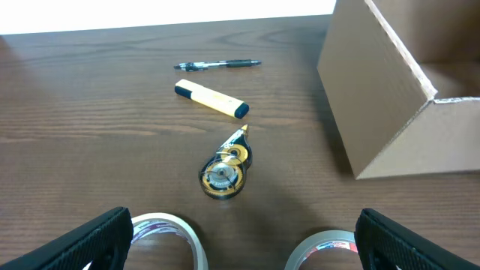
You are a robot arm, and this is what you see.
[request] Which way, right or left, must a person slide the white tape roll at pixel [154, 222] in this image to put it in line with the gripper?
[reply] right
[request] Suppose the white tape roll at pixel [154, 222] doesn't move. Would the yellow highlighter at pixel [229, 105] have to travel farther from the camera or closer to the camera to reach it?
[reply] closer
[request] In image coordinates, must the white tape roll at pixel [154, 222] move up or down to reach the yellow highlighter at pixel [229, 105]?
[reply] up
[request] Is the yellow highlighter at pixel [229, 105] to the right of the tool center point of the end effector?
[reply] no
